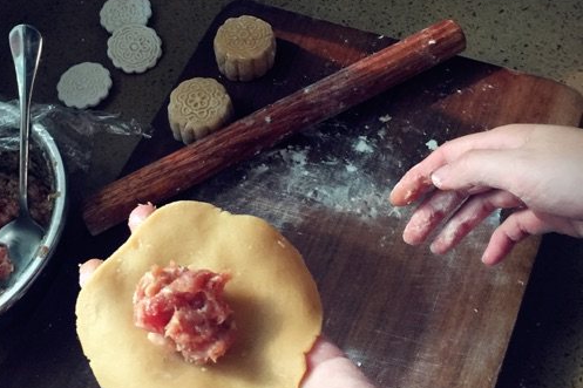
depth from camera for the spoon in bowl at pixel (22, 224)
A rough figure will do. 75 centimetres
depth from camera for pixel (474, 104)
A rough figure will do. 80 centimetres
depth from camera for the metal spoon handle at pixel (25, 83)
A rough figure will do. 75 centimetres
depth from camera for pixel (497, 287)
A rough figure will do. 73 centimetres
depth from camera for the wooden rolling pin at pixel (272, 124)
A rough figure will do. 78 centimetres
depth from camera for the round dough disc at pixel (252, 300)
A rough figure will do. 67 centimetres
